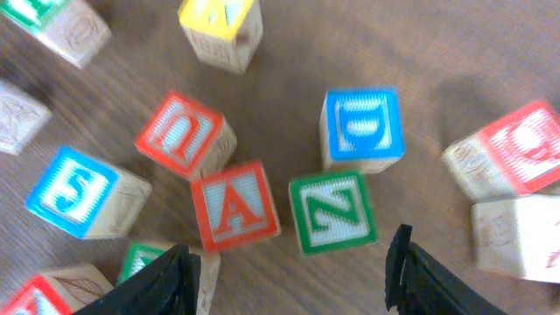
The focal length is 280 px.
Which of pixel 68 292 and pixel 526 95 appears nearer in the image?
pixel 68 292

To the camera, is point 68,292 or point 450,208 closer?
point 68,292

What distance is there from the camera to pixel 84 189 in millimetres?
118

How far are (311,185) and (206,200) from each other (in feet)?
0.14

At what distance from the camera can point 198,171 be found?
4.71 inches

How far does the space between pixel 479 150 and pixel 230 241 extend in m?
0.11

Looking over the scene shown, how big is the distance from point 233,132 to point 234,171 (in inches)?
1.14

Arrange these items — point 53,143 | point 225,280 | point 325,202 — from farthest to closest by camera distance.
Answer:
1. point 53,143
2. point 225,280
3. point 325,202

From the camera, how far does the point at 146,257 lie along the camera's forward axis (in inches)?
4.32

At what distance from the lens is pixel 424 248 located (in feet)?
0.44

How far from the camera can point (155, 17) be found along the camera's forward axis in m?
0.17

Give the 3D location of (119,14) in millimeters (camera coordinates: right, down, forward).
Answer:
(-99, -89, 176)

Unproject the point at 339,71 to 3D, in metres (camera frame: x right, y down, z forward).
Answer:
(0.034, -0.048, 0.158)

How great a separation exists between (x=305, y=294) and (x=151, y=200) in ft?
0.29

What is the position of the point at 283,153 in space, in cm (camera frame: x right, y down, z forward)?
(0.3, -0.2, 14.8)

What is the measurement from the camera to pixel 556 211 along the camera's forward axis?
0.11 metres

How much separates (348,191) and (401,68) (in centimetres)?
8.6

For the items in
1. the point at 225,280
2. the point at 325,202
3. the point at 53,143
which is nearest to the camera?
the point at 325,202

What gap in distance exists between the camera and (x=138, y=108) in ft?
0.52

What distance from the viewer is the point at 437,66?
0.510 feet

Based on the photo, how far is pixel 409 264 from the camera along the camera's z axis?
78mm

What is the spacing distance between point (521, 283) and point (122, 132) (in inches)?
8.32

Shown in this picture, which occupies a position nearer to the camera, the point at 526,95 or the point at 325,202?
the point at 325,202
